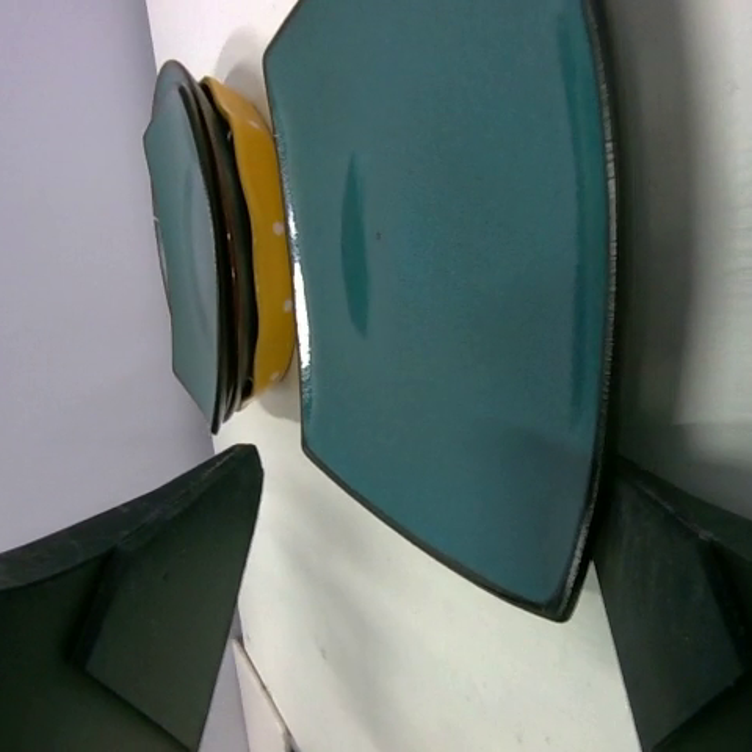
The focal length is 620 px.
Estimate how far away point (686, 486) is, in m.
0.127
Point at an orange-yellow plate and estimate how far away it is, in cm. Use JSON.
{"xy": [263, 204], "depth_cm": 29.3}
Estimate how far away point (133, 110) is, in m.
0.613
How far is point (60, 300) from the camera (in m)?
0.594
